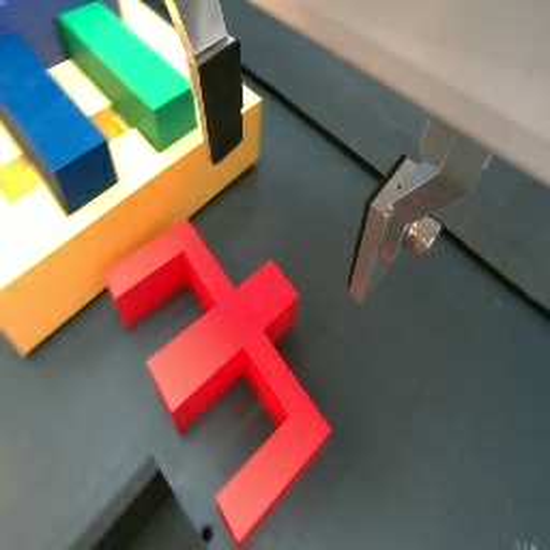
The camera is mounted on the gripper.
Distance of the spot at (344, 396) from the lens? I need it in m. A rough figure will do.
around 0.23 metres
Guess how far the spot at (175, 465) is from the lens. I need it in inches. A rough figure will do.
around 8 inches
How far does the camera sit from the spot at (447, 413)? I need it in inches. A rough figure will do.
around 9 inches
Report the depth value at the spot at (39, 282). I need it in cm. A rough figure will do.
around 21 centimetres
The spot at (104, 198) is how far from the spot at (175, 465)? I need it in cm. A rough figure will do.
around 14 centimetres
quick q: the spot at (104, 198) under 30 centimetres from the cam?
yes
